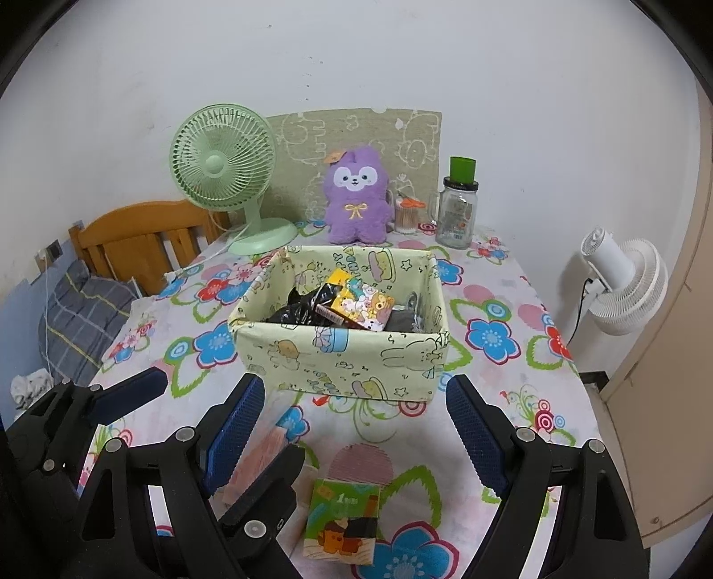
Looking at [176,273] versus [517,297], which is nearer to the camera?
[517,297]

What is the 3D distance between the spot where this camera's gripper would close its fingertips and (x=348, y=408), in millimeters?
155

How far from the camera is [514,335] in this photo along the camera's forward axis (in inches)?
13.13

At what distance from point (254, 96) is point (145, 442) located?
70.7 centimetres

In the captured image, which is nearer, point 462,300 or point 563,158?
point 462,300

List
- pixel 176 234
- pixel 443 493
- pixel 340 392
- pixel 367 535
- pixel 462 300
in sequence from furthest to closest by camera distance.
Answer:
1. pixel 176 234
2. pixel 462 300
3. pixel 340 392
4. pixel 443 493
5. pixel 367 535

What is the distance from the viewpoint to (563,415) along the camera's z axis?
0.743 feet

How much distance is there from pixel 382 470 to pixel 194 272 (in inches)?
20.03

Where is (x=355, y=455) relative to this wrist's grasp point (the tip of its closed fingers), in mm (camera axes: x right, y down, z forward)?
(0, 101, 96)

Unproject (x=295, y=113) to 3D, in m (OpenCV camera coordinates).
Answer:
(-0.136, -0.445, 0.513)

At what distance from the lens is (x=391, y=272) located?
338mm

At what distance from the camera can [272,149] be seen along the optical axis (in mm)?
410

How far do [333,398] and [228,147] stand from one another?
42.7 centimetres

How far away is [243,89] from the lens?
469mm

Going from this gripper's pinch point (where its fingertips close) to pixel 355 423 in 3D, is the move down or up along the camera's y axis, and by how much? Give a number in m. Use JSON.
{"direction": "down", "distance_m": 0.080}

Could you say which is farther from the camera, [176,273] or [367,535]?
[176,273]

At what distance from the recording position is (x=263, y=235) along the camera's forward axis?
0.572 metres

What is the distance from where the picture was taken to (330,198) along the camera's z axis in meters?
0.543

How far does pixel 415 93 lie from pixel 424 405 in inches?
23.70

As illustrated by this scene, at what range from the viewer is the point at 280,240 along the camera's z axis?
572 millimetres

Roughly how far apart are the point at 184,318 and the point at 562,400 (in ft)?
1.818

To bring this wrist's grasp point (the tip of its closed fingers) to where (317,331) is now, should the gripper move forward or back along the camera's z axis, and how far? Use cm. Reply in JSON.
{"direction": "forward", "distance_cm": 8.7}

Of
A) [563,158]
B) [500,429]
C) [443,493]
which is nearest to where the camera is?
[500,429]

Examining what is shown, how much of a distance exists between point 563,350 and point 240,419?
0.400 m

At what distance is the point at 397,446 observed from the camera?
0.755 ft

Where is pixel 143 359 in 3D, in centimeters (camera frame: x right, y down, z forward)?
(-31.6, 8.1, 31.6)

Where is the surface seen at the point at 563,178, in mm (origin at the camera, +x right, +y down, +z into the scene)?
(539, -328, 500)
